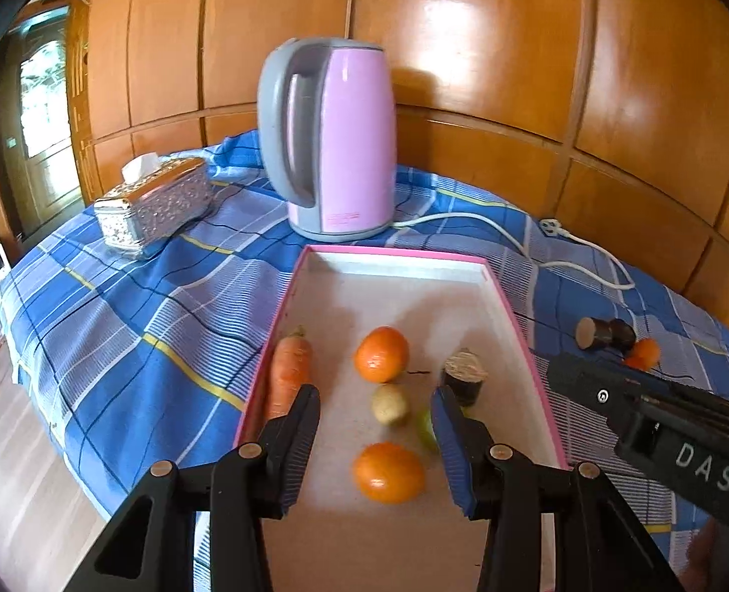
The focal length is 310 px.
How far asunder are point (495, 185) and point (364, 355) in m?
0.409

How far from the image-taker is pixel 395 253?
29.9cm

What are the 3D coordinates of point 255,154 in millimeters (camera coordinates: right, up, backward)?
(-228, 297, -565)

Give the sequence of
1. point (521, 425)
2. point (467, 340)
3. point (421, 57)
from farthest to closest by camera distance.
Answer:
1. point (421, 57)
2. point (467, 340)
3. point (521, 425)

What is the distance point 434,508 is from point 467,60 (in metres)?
0.545

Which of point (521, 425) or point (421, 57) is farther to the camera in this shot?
point (421, 57)

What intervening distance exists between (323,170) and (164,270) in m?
0.216

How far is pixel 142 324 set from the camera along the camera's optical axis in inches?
9.63

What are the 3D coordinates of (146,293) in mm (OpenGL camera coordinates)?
(-243, 6, -280)

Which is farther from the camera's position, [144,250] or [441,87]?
[441,87]

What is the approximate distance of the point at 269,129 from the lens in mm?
235

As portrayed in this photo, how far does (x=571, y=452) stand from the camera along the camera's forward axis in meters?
0.164

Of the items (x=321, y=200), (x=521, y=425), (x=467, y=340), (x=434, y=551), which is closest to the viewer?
(x=434, y=551)

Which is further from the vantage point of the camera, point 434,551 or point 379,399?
point 379,399

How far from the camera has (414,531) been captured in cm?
12.9

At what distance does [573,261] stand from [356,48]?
395 millimetres

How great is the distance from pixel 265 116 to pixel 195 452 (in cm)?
26.9

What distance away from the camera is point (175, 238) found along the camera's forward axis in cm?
37.1

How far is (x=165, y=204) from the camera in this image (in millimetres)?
342

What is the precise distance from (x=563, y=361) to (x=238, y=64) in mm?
711

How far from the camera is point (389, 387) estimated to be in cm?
18.5

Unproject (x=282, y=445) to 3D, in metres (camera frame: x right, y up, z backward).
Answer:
(-0.025, -0.044, -0.081)

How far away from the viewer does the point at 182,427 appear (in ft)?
0.546
